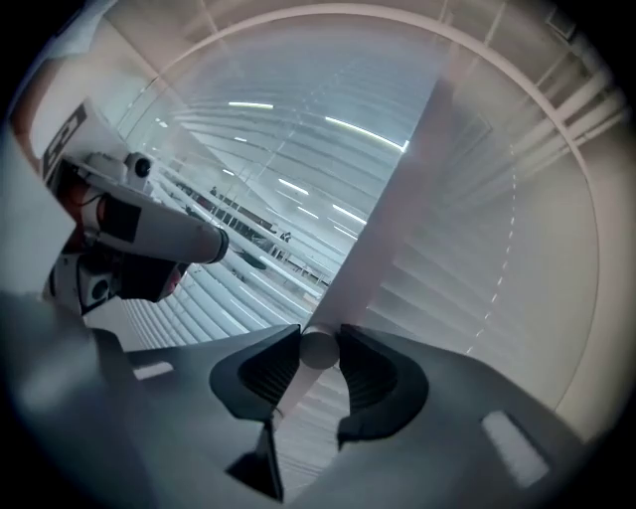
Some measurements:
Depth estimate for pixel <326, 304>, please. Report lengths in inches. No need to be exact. About 4 in
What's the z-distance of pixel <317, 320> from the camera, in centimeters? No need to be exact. About 11 cm
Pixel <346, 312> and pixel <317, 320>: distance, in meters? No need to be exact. About 0.02 m
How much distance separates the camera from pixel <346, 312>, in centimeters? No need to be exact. About 11 cm
